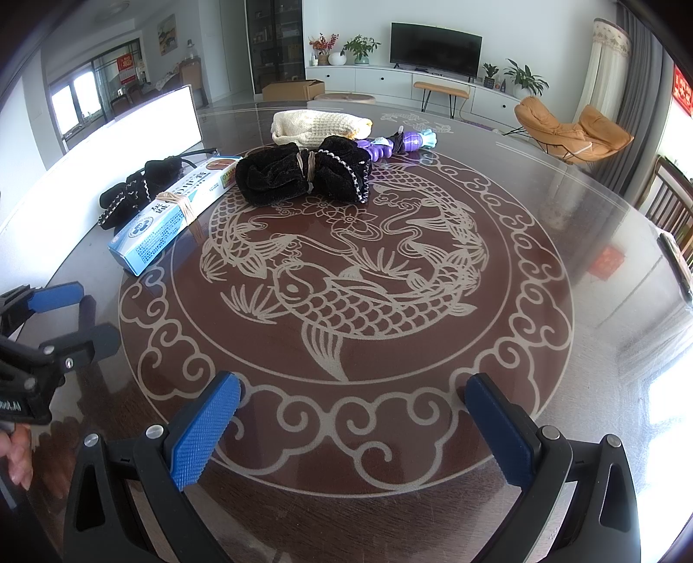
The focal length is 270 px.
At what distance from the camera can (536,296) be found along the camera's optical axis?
14.2 centimetres

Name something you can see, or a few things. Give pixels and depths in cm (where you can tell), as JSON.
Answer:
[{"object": "counter", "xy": [607, 269]}, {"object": "cream cloth", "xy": [318, 123], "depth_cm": 21.7}]

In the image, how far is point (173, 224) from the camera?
0.547 feet

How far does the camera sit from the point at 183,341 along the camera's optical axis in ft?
0.41

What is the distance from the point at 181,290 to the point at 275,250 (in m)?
0.07

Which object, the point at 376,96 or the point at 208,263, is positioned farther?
the point at 376,96

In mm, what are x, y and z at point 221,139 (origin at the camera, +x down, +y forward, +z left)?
(-234, 309, 192)

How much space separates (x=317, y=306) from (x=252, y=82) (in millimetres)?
3787

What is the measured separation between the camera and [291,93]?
208.2 centimetres

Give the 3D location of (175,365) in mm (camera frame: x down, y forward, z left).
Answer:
(36, 116, 93)

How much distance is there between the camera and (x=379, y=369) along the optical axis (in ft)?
0.39

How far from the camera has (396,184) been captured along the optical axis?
21.2cm

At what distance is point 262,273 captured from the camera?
0.15 m

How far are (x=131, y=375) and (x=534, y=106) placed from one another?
7.582 feet

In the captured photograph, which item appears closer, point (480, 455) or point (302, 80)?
point (480, 455)

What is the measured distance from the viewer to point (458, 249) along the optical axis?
0.17m

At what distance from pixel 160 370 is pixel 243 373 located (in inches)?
2.07

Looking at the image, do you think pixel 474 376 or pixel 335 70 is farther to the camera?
pixel 335 70
